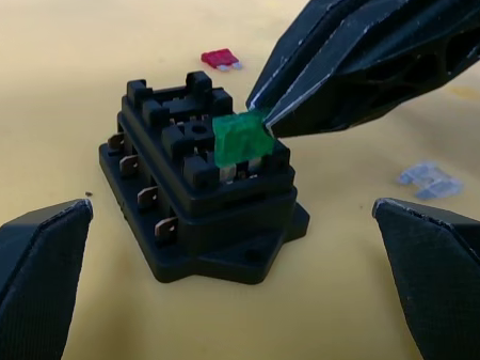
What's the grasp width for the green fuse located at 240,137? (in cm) Around 1.5 centimetres across.
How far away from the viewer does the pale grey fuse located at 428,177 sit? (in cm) I'd say 16.6 centimetres.
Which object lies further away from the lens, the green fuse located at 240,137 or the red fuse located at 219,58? That's the red fuse.
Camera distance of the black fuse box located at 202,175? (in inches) Close to 4.2 inches.
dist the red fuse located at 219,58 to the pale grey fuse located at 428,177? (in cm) It's about 12.7 centimetres.
